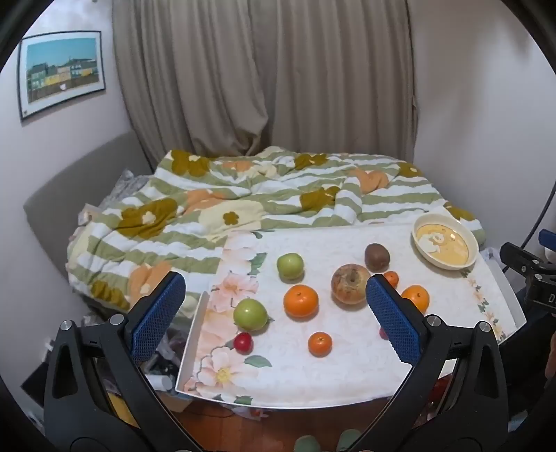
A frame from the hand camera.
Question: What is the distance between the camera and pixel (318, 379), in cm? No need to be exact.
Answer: Roughly 24 cm from the viewpoint.

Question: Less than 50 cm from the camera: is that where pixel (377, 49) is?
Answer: nope

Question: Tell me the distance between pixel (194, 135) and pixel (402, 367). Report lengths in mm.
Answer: Best guess: 1594 mm.

